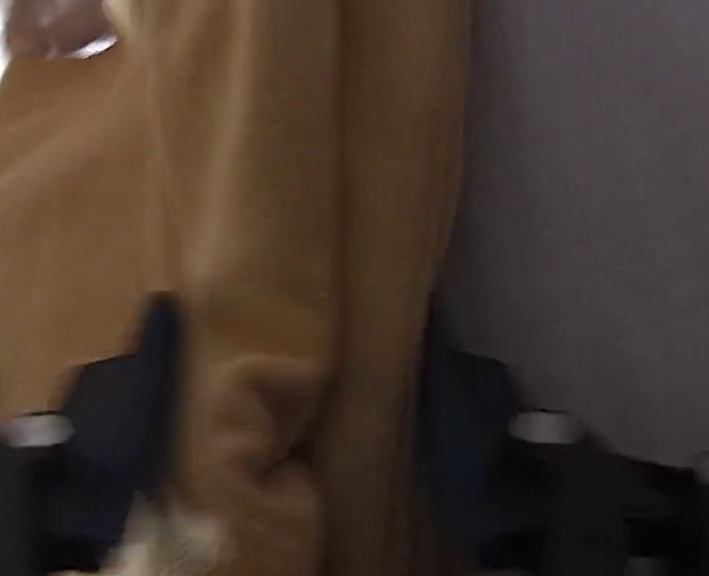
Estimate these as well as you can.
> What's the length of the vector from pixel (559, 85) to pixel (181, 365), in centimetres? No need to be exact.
About 9 centimetres
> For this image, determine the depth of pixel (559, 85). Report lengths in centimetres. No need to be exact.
About 12 centimetres
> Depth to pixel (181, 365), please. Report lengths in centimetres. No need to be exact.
About 10 centimetres
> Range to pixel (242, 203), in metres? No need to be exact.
About 0.10 metres
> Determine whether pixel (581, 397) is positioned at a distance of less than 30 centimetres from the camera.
Yes
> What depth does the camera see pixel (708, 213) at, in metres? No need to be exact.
About 0.10 metres
